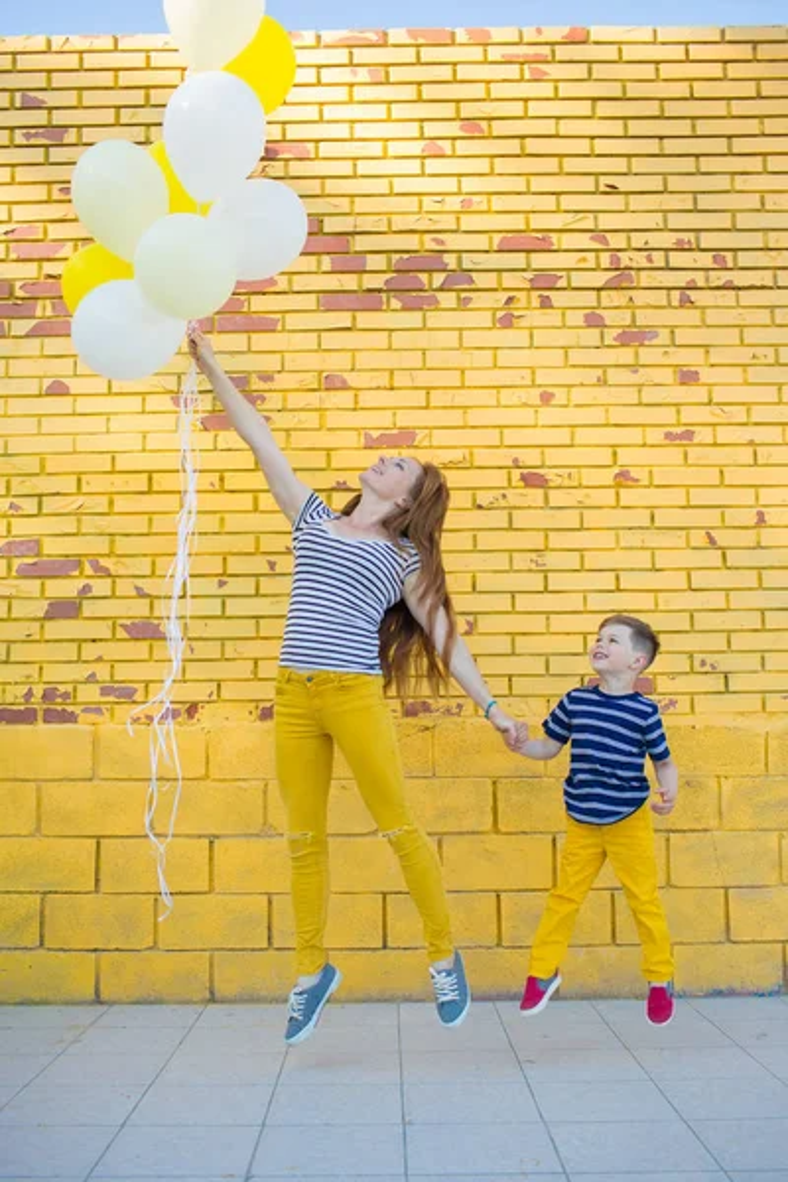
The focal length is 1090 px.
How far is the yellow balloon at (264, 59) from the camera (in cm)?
315.0
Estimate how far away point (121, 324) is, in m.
2.900
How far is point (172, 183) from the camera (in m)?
3.072
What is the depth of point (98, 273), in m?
3.107
